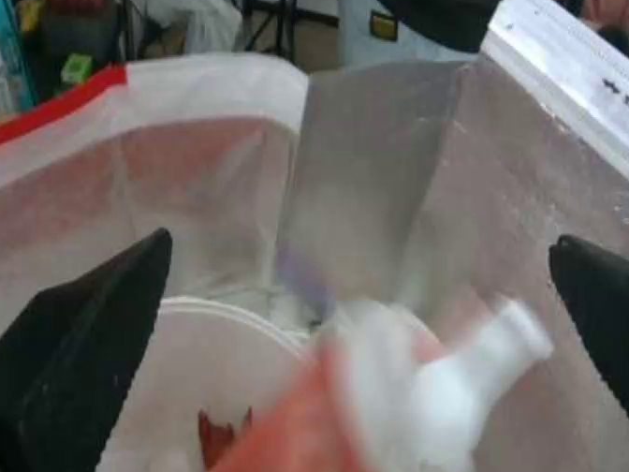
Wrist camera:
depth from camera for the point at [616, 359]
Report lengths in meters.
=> 0.094 m
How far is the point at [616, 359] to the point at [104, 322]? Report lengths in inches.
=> 4.1 in
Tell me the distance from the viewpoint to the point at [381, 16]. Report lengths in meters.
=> 0.745 m
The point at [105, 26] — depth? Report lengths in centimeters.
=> 106.7 cm
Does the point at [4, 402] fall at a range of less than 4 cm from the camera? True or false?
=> False
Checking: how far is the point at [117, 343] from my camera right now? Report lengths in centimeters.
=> 9.0 cm
